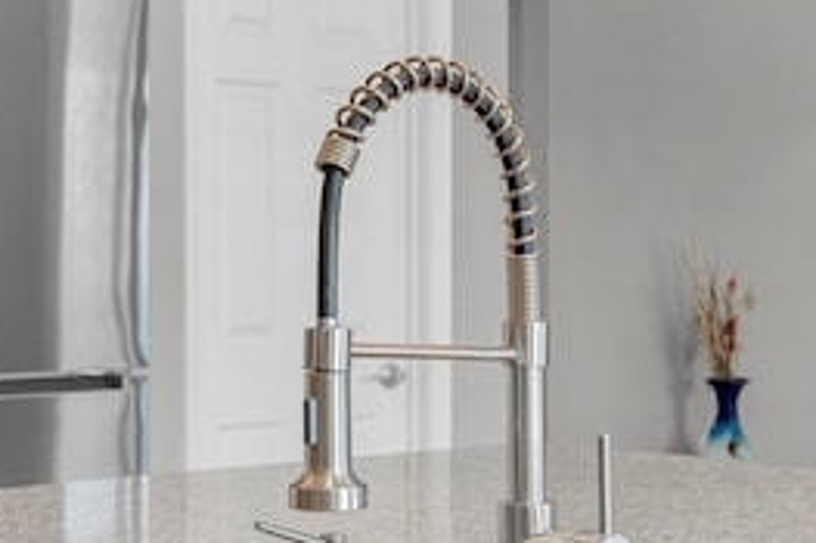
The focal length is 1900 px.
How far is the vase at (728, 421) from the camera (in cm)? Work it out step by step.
Edge pixels: (729, 376), (727, 455)
Physical size ≈ 32.1 cm
Apparent size = √((729 − 727)² + (455 − 376)²) = 79 px
Distance = focal length × physical size ÷ apparent size = 1900 × 32.1 ÷ 79 = 772.0 cm
